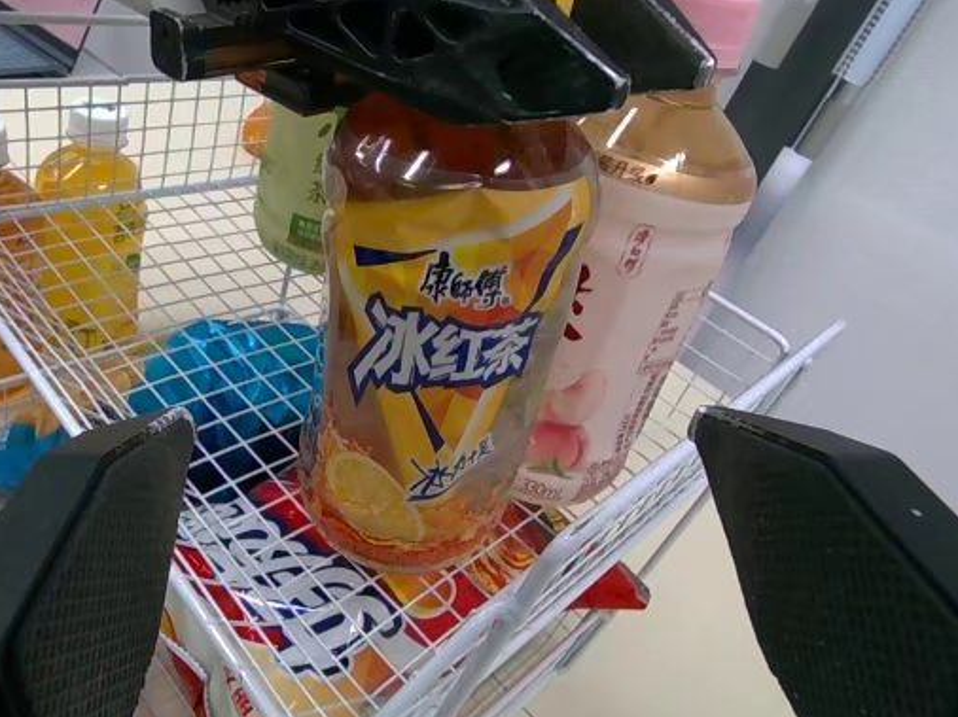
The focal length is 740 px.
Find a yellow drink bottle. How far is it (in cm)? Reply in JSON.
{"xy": [95, 241], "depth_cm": 37.9}
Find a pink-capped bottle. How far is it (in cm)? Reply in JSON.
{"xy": [676, 169], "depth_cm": 20.0}
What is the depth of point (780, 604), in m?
0.083
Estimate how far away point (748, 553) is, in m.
0.091
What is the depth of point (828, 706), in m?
0.074
